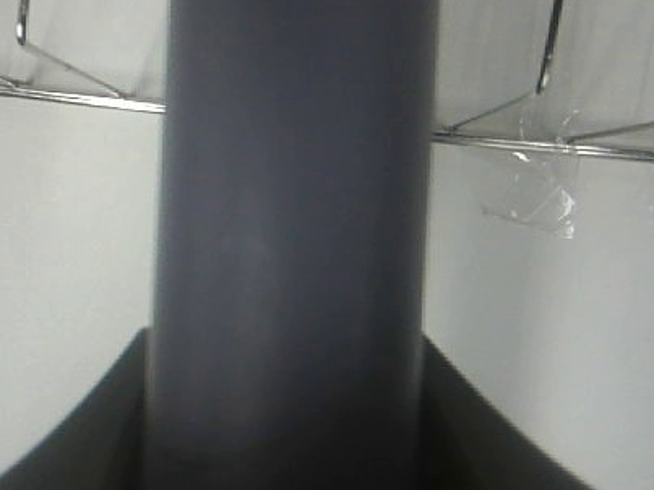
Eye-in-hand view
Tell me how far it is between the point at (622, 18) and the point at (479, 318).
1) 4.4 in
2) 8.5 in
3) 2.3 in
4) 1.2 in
1
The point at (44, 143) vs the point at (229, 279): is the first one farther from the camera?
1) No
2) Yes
2
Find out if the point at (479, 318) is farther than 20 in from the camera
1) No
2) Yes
1
